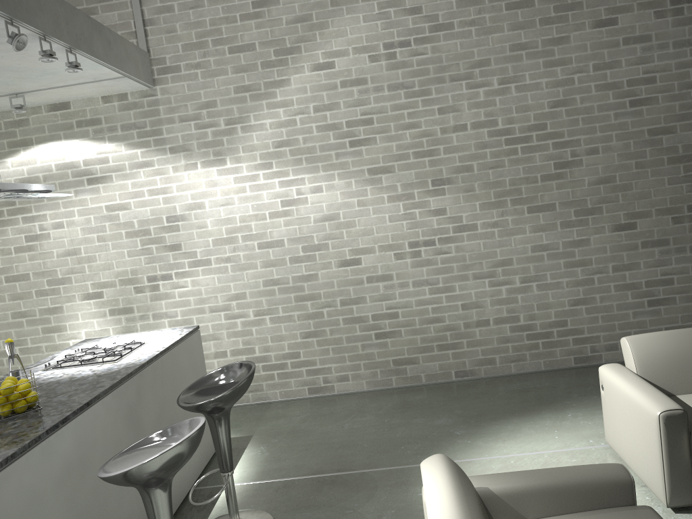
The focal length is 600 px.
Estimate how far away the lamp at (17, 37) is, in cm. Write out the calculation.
Opposite edges: (4, 21), (27, 44)
True span ~ 18.3 cm
Span in pixels = sqrt((27 - 4)**2 + (44 - 21)**2) = 33 px
Distance = focal length * true span / span in pixels = 600 * 18.3 / 33 = 332.7 cm
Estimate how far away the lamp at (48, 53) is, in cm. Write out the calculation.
Opposite edges: (44, 36), (44, 62)
True span ~ 16.2 cm
Span in pixels = 62 - 36 = 26 px
Distance = focal length * true span / span in pixels = 600 * 16.2 / 26 = 373.8 cm
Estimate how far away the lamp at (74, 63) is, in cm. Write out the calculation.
Opposite edges: (71, 50), (71, 73)
True span ~ 15.4 cm
Span in pixels = 73 - 50 = 23 px
Distance = focal length * true span / span in pixels = 600 * 15.4 / 23 = 401.7 cm
